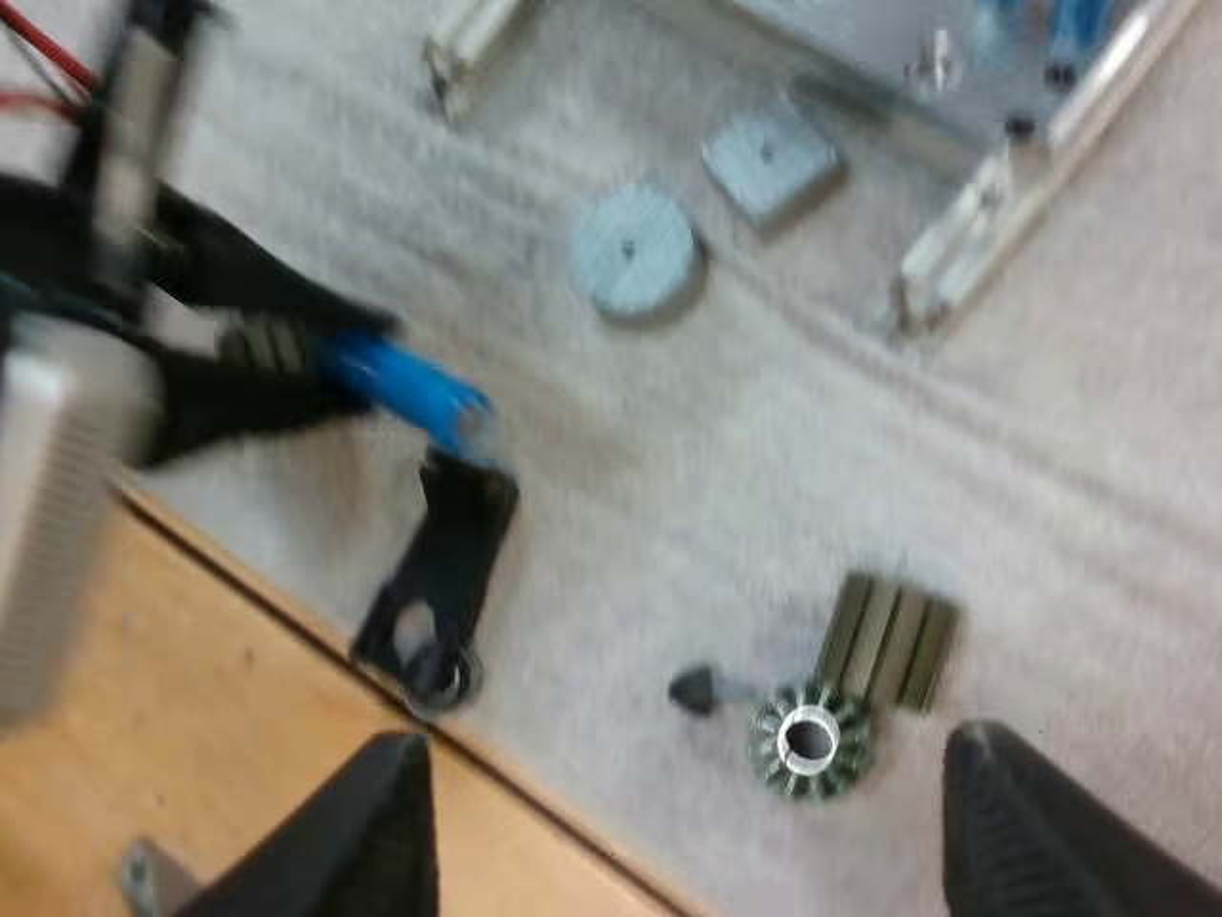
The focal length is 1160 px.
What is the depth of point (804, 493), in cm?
43.6
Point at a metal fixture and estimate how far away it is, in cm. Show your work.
Location: (812, 734)
Opposite edges: (749, 742), (871, 742)
Size in the image = 871 - 749 = 122 px
Real size ≈ 4.0 cm
Depth = focal length * real size / size in the image = 1160 * 4.0 / 122 = 38.0 cm
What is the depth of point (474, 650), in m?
0.455
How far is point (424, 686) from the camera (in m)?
0.440
